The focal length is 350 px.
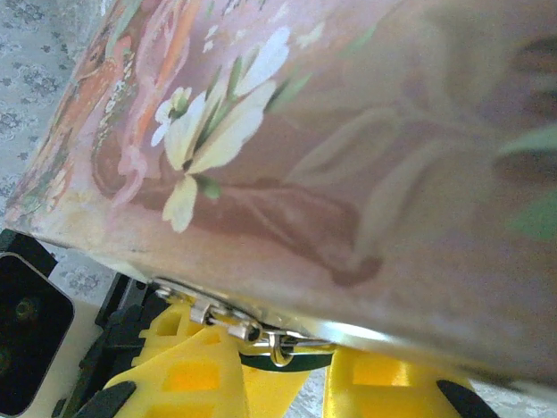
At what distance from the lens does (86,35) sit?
0.476m

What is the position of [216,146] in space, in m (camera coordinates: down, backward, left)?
(-0.014, -0.081, 0.014)

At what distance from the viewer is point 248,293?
0.211 ft

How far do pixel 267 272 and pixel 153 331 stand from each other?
0.310 ft

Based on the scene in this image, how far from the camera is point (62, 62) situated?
593 millimetres

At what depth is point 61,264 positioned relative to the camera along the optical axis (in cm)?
59.2

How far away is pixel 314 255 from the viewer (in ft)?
0.195

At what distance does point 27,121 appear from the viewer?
22.09 inches

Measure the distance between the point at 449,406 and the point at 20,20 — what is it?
0.734 meters

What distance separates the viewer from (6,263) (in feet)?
0.421

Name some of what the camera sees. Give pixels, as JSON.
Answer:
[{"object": "flat pink flower-printed box", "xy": [352, 130]}]

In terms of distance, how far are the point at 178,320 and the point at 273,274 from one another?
8.7cm

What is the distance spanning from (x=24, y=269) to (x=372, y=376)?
133 millimetres

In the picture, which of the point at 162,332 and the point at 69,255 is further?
the point at 69,255

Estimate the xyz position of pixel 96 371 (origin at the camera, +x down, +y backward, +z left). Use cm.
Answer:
(6.2, -13.4, 7.0)

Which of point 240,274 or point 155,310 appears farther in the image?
point 155,310

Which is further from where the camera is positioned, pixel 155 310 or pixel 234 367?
pixel 155 310

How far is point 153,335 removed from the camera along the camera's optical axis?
0.136 m
